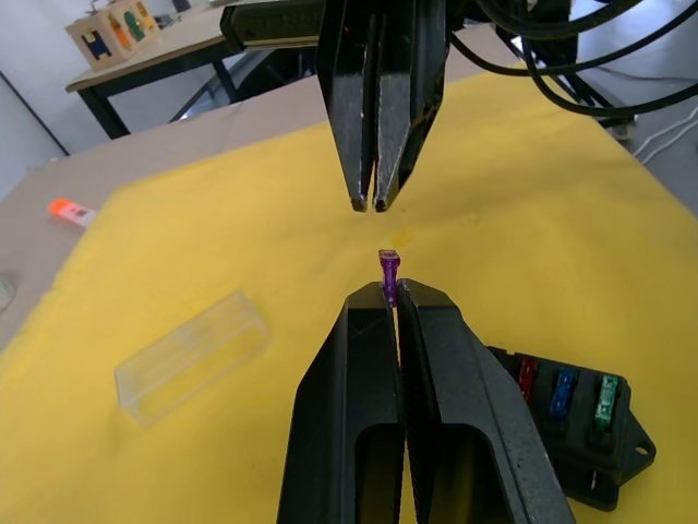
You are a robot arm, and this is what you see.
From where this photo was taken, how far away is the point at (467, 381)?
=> 6.5 cm
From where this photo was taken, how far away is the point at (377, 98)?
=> 10.1 cm
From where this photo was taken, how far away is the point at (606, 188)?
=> 28.1 cm
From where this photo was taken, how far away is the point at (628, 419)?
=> 16.2 cm
